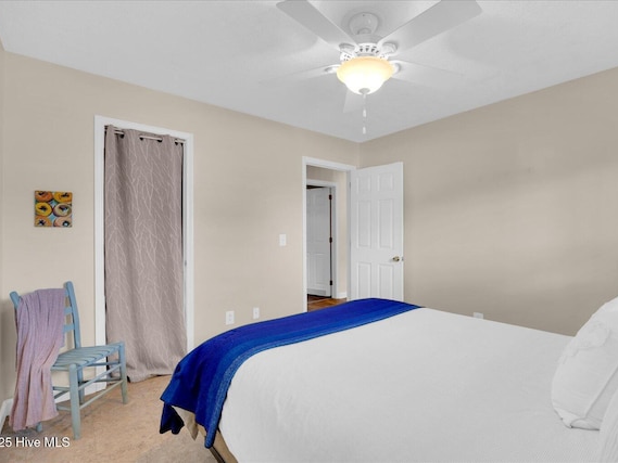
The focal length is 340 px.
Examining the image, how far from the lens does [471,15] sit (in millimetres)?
1489

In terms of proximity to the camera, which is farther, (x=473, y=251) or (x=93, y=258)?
(x=473, y=251)

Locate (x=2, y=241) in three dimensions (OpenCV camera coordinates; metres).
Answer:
(-1.99, 0.06, 2.25)

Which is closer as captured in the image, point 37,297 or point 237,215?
point 37,297

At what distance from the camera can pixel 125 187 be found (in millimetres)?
2793

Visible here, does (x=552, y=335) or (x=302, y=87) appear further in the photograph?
(x=302, y=87)

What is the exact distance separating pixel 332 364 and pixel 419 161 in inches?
120

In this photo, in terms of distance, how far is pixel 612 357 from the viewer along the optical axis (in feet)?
3.00

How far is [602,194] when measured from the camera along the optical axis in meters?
2.56

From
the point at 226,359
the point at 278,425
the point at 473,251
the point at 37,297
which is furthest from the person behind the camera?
the point at 473,251

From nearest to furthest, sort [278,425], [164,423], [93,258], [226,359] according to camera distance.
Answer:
[278,425] → [226,359] → [164,423] → [93,258]

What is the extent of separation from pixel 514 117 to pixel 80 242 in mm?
3812

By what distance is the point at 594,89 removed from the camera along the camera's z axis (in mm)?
2582

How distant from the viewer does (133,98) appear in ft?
9.29

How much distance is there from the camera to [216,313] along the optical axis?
327cm

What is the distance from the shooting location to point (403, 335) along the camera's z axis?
5.68 ft

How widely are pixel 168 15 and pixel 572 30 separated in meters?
2.42

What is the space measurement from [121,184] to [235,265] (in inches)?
48.5

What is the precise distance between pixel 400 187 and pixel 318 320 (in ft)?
7.86

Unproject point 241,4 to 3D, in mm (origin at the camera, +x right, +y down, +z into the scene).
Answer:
(-361, -1225, 1824)

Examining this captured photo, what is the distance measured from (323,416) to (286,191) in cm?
298

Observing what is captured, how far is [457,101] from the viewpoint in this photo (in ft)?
10.3

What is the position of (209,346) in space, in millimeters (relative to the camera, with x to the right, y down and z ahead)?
(-492, 569, 1676)
